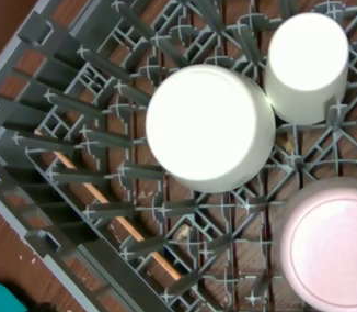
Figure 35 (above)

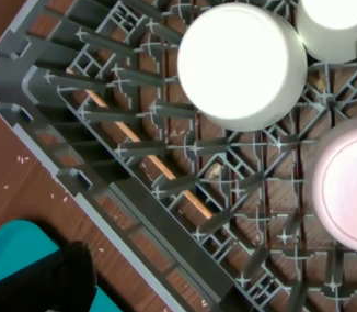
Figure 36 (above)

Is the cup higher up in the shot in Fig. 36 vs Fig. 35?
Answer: Yes
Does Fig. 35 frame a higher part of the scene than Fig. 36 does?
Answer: Yes
